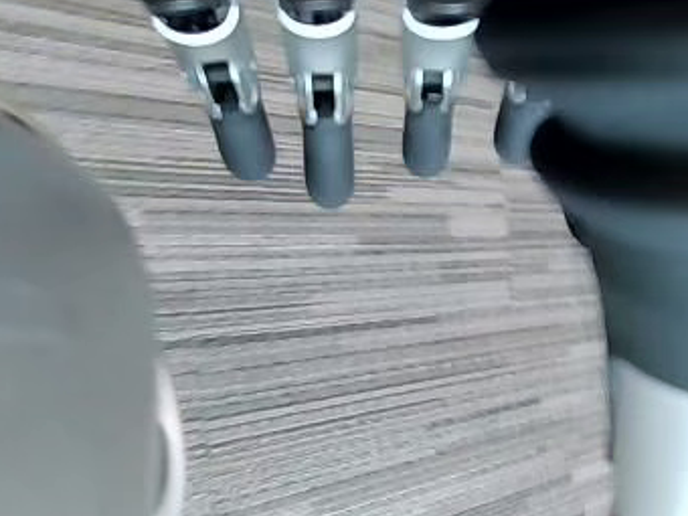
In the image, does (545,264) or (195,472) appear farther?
(545,264)

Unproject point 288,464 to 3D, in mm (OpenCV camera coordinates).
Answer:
(-56, 217, 636)

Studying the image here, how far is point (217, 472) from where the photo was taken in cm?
59.6

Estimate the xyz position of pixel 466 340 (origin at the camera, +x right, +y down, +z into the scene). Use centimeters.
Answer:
(16.5, 10.8, 78.8)

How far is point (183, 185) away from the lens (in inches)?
24.25

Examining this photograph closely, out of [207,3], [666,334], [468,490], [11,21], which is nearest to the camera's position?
[666,334]

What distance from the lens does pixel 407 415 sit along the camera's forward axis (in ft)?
2.374

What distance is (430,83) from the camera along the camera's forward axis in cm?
15.1

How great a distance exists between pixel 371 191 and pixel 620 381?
631 mm

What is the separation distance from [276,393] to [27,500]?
1.746 feet

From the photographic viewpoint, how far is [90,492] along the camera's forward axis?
13.0cm

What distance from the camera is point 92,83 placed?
1.912 feet

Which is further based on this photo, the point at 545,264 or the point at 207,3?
the point at 545,264

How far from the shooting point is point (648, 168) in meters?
0.060

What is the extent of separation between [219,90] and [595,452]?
3.053 feet

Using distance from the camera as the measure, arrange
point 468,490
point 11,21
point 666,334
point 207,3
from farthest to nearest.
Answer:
point 468,490 > point 11,21 > point 207,3 > point 666,334

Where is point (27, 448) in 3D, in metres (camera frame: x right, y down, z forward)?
(-0.059, 0.036, 0.118)

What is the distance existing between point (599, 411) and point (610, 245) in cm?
95.8

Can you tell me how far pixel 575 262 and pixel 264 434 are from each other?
56.3 cm

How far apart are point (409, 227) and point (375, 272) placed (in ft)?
0.259

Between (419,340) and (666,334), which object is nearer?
(666,334)

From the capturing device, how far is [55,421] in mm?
124

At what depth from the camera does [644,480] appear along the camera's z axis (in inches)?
4.86
